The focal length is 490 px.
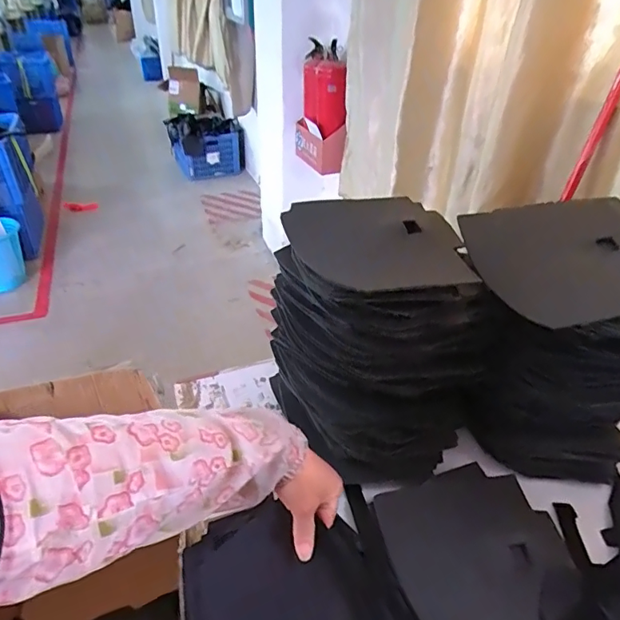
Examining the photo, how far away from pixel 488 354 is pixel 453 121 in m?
1.014

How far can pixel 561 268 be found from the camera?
1.795ft

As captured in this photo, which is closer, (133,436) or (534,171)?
(133,436)

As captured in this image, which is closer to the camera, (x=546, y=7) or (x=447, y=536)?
(x=447, y=536)

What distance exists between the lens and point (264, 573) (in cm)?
49.5

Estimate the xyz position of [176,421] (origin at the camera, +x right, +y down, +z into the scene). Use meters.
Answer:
(-0.113, 0.094, 0.416)

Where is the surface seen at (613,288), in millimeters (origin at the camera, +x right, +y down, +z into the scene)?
(294, -21, 478)

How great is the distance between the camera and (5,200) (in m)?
2.260

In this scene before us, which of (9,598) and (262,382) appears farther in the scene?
(262,382)

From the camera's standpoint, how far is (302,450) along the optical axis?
469 mm

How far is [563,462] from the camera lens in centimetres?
63.1

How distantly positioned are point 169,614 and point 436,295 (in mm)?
1013

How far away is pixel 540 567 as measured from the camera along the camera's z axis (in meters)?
0.542

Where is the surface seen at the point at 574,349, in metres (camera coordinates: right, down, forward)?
(0.298, 0.045, 0.557)

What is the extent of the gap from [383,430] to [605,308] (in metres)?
0.280

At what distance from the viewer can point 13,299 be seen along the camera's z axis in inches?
85.39

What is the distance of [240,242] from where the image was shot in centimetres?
270.6

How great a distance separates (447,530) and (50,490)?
1.474 ft

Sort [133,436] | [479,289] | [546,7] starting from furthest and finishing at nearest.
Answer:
[546,7] → [479,289] → [133,436]

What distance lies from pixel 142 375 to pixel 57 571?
74.0cm

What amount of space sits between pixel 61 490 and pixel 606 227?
0.602 metres

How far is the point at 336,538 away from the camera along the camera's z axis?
0.538 metres

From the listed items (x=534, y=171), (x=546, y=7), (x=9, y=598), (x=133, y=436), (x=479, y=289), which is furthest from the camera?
(x=534, y=171)
